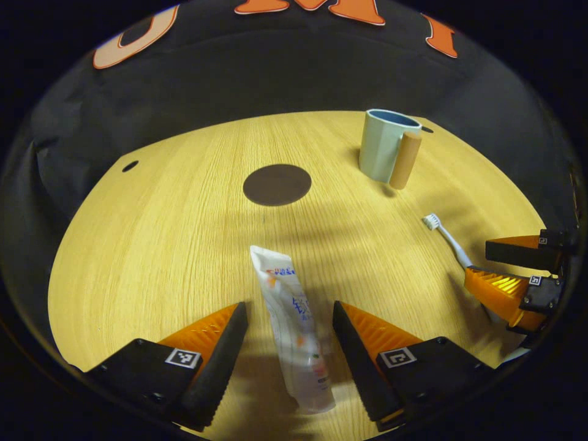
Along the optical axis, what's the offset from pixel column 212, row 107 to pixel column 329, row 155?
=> about -95mm
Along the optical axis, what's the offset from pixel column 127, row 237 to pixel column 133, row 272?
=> about -33mm
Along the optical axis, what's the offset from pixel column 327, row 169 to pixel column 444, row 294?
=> about -120mm
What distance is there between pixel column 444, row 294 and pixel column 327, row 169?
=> about 211mm
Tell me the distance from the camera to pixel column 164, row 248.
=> about 170mm
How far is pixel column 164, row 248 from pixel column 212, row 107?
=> about 393mm
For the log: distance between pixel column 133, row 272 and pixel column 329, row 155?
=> about 303mm
